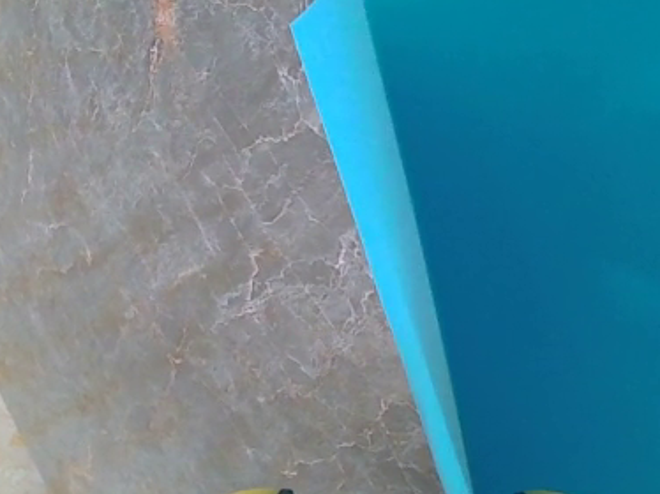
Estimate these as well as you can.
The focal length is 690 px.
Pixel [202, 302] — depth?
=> 25.3 cm
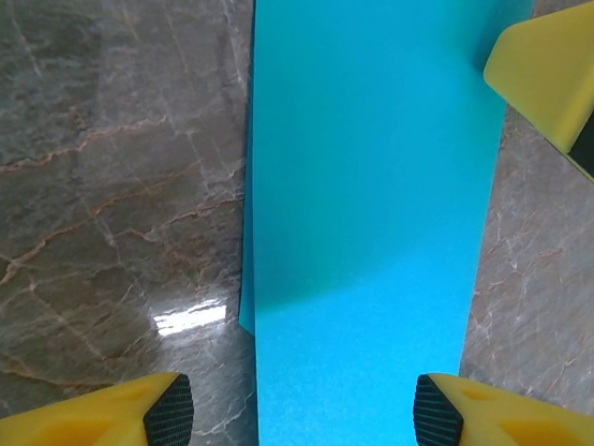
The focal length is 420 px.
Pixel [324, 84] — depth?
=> 10.2 cm
